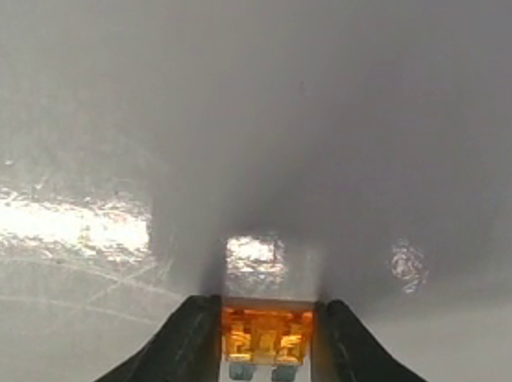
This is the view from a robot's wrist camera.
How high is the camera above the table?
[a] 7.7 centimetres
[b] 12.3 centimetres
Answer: [b] 12.3 centimetres
